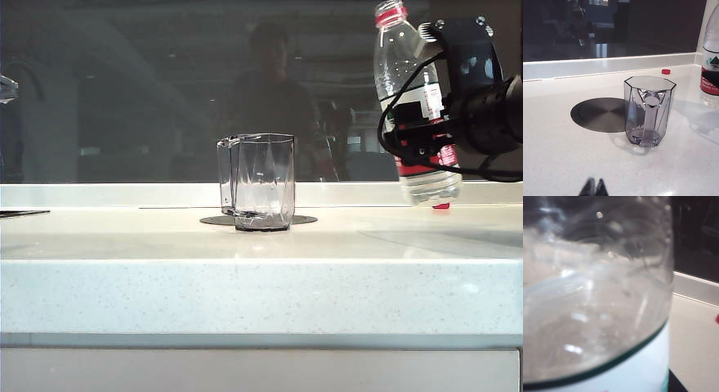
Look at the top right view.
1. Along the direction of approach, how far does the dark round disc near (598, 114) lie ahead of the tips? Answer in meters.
0.307 m.
